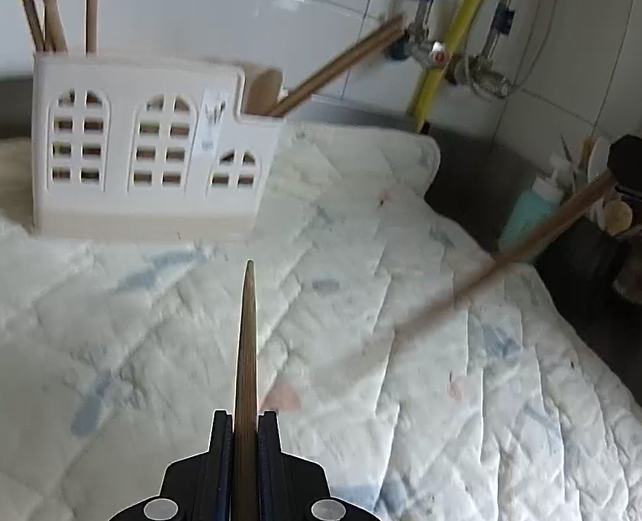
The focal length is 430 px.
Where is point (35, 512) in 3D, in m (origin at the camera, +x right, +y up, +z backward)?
(-0.112, -0.100, -0.124)

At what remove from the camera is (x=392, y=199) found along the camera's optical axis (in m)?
0.563

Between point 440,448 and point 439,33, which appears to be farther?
point 439,33

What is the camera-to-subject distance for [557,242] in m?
0.534

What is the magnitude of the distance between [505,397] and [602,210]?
0.392m

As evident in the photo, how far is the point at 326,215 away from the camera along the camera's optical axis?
46.5 cm

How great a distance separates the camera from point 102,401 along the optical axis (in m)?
0.185

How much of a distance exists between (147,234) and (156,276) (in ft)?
0.173

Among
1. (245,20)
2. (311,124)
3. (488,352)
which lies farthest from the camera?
(311,124)

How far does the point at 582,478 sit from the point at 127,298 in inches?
13.39

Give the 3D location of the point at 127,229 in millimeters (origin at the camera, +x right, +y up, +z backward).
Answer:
(-148, 26, -312)

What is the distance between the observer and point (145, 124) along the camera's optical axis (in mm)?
275

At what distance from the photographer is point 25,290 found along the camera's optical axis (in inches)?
9.06

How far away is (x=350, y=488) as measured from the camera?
19.1cm

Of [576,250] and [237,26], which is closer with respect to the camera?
[237,26]

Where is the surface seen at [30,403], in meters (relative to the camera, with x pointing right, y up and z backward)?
(-0.139, -0.067, -0.167)

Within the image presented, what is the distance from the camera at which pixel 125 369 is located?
0.207 meters

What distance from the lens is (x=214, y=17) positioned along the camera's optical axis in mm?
367

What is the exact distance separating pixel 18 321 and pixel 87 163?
0.411 ft

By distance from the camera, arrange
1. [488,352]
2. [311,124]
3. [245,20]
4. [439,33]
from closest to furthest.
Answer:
[488,352]
[245,20]
[311,124]
[439,33]

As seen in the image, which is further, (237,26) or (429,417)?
(237,26)

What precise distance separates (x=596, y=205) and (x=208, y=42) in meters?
0.508

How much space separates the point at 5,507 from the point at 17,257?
193 mm
